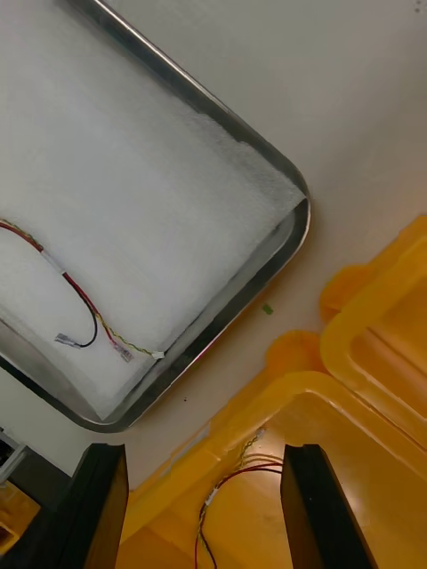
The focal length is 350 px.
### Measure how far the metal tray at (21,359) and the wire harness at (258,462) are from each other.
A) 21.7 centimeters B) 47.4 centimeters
A

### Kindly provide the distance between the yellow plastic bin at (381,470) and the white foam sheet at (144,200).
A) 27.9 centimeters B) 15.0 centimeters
A

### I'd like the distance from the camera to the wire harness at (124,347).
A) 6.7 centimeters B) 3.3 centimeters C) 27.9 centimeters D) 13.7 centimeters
C

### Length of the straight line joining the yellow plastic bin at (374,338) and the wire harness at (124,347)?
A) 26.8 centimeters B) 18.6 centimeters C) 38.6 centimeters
B

